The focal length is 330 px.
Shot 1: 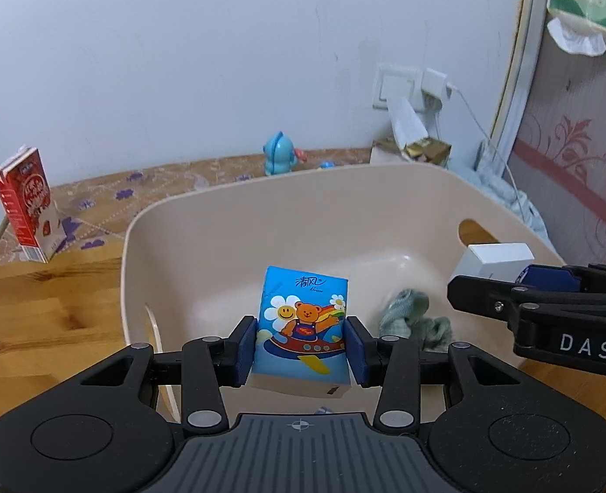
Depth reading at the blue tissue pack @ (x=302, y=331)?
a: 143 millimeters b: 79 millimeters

a

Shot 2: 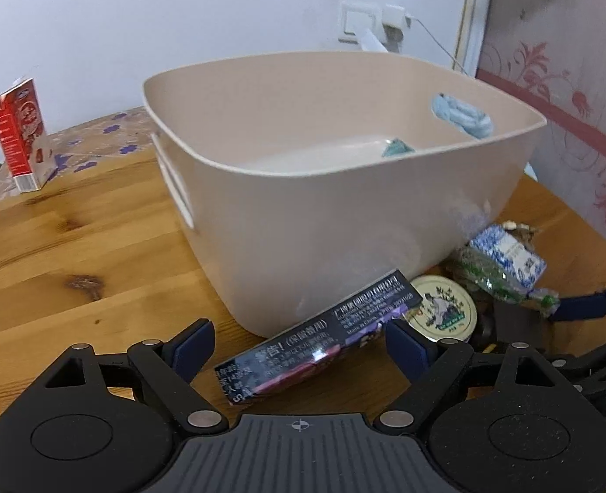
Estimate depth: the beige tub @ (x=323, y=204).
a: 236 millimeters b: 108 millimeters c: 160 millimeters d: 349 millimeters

b

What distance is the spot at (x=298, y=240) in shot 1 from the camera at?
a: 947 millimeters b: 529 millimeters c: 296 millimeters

c

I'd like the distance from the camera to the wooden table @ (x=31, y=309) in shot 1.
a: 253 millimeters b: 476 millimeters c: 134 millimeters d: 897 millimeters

a

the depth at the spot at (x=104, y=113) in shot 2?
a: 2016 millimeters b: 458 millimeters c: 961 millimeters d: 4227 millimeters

b

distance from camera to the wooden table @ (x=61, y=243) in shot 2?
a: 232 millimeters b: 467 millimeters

a

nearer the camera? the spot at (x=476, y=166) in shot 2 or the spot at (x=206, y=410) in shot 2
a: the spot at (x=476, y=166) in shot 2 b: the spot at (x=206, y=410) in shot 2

b

